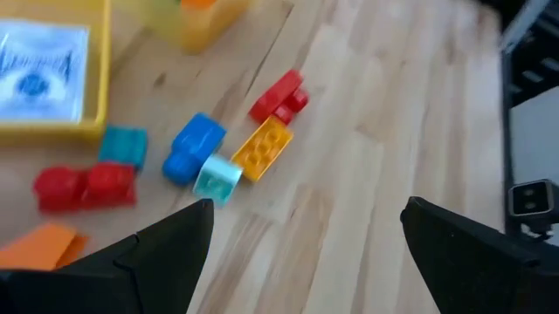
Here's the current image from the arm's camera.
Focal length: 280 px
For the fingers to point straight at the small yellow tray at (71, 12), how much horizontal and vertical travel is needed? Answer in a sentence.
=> Translate 21.1 cm to the left and 9.6 cm up.
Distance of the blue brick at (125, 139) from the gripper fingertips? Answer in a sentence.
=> Distance is 19.2 cm.
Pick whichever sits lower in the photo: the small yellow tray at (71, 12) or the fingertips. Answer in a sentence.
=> In the photo, the fingertips appear lower than the small yellow tray at (71, 12).
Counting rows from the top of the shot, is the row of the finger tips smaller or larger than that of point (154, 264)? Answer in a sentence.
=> The row number is smaller for the finger tips.
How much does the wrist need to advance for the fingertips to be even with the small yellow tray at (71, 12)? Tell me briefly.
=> 20.0 cm along the approach axis.
